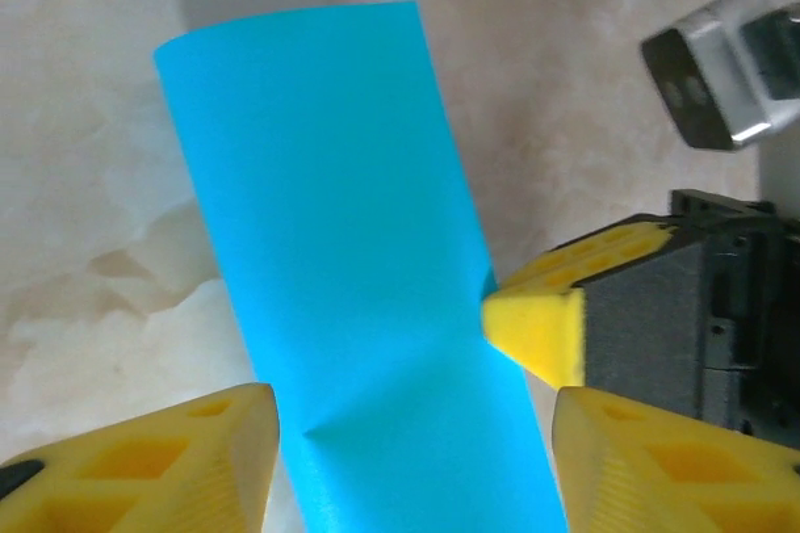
Could you work out how far sideways the hand must move to line up with the teal-blue paper sheet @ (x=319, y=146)?
a) right: 2.7 cm b) left: 2.7 cm

b)

What distance along the pointing axis separates the jaws from the teal-blue paper sheet?
a) 7.0 cm b) 14.9 cm

a)

The teal-blue paper sheet relative to the end effector axis, up/down, as seen from the wrist camera?
a) up: 2.7 cm b) down: 2.7 cm

a)

